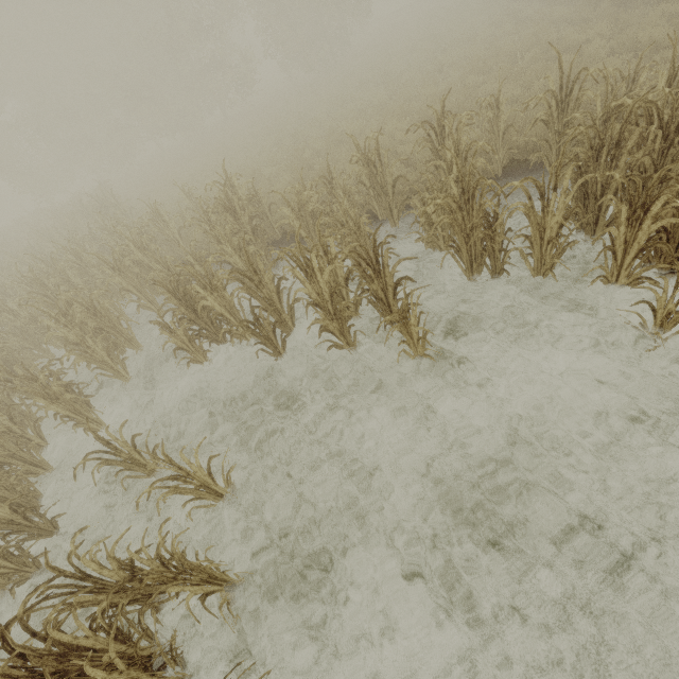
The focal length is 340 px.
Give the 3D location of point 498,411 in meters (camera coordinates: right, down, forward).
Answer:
(1.86, 0.84, 3.99)

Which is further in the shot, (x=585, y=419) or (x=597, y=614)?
(x=585, y=419)

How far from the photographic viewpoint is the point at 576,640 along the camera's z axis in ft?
8.72

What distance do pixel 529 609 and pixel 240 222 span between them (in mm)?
7387

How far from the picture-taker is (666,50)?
7.34 meters

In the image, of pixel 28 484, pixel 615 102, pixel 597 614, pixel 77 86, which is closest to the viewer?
pixel 597 614

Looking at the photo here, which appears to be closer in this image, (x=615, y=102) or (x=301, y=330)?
(x=615, y=102)

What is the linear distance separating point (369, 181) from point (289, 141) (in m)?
10.2

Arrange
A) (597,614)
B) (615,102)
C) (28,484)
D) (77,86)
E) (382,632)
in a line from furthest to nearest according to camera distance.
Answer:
(77,86)
(28,484)
(615,102)
(382,632)
(597,614)

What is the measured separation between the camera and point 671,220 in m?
3.25

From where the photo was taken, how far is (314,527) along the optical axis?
3867mm

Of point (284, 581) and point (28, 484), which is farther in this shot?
point (28, 484)

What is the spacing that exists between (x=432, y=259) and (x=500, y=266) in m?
1.47

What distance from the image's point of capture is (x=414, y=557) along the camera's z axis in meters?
3.37

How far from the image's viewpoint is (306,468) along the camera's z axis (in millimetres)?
4367

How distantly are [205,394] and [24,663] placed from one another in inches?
145

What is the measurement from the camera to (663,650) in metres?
2.48

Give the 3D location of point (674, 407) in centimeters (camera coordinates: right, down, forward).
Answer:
(335, 69, 340)

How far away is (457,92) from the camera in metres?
10.6

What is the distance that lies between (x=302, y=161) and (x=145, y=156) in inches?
1334

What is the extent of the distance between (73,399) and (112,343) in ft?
4.69

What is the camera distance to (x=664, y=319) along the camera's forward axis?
10.7 feet

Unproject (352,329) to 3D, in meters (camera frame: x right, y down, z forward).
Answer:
(0.22, -0.17, 5.70)
